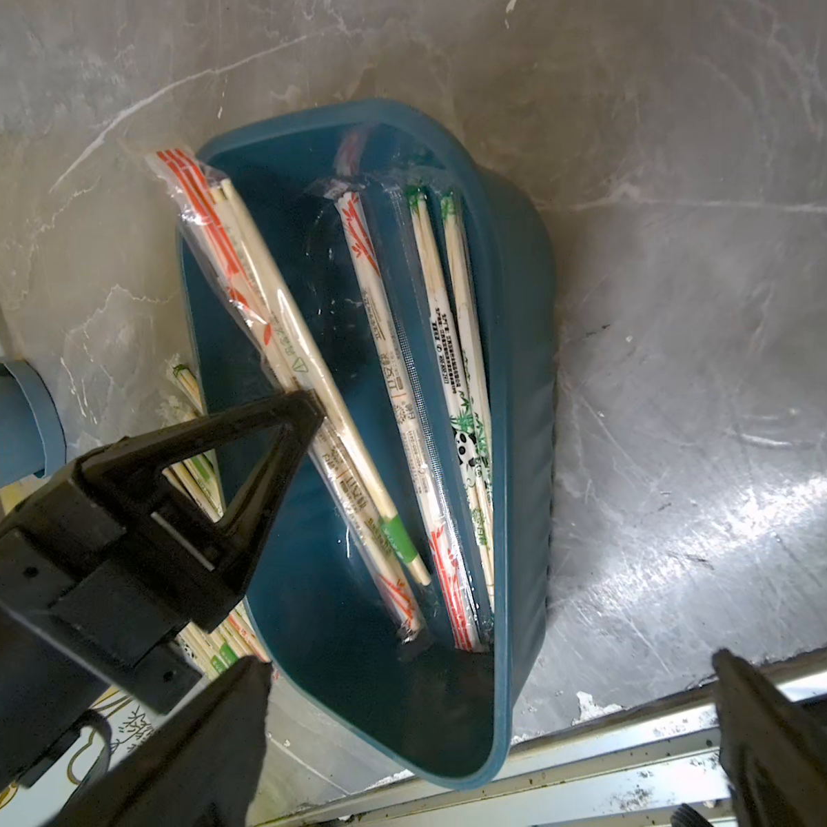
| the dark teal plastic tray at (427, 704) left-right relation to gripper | left |
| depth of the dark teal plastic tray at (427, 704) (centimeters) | 23.2 |
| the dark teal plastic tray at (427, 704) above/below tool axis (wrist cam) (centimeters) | down 13.6 |
